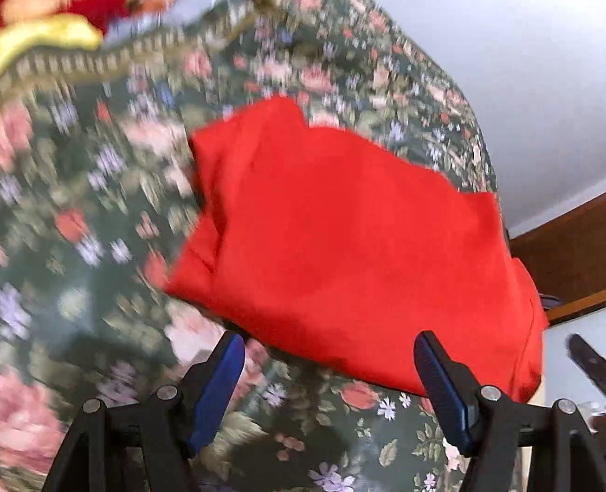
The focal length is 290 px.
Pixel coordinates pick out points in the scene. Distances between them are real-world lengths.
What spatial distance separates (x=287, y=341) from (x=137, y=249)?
0.10 meters

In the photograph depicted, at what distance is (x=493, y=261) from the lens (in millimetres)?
242

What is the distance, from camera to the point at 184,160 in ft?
0.68

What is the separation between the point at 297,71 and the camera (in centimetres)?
37.3

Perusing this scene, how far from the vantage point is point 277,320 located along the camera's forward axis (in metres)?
0.15

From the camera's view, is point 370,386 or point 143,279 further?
point 370,386

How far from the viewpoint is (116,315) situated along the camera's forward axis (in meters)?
0.12

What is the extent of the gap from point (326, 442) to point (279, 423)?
31 mm

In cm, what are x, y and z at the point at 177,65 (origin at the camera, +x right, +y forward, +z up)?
(-14.9, 25.7, 20.9)

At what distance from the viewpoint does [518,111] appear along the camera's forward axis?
109.0cm

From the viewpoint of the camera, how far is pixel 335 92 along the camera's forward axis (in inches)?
15.93

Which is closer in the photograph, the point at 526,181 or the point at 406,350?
the point at 406,350

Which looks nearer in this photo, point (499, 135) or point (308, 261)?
point (308, 261)

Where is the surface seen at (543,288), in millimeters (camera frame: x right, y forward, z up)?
(1629, 1423, -267)

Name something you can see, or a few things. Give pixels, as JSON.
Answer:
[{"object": "floral bedspread", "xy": [50, 205]}]

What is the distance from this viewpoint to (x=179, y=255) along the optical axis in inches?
6.56

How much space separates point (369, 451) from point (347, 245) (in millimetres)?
131

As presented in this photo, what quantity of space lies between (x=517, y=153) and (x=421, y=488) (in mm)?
1871
